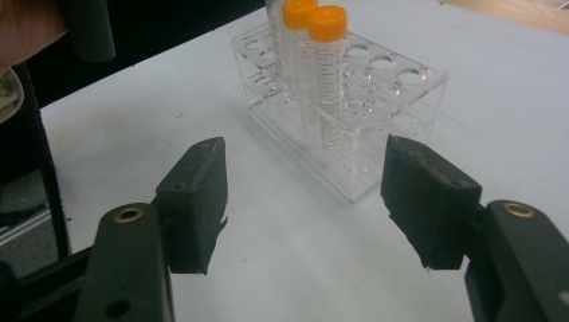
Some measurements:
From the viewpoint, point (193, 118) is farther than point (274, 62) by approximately 3.2 inches.
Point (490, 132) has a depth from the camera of 9.4 inches.
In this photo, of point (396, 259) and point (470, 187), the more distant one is point (396, 259).
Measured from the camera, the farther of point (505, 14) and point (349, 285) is point (505, 14).
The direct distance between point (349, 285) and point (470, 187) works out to 5.1 inches.
